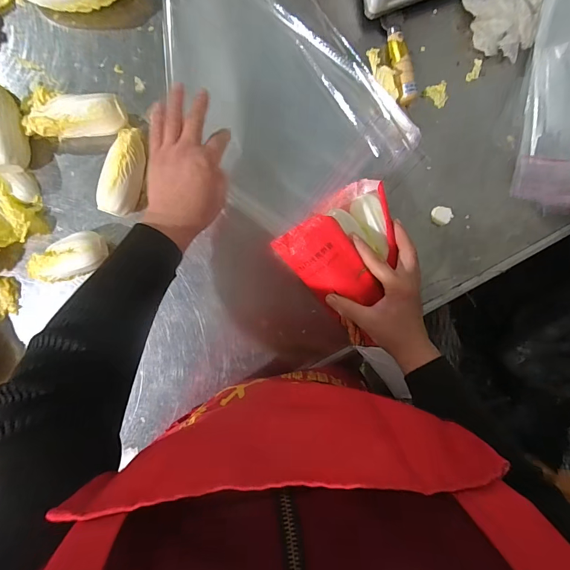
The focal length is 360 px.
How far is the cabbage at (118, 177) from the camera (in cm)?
44.4
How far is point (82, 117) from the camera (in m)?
0.407
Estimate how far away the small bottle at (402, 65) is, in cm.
45.5
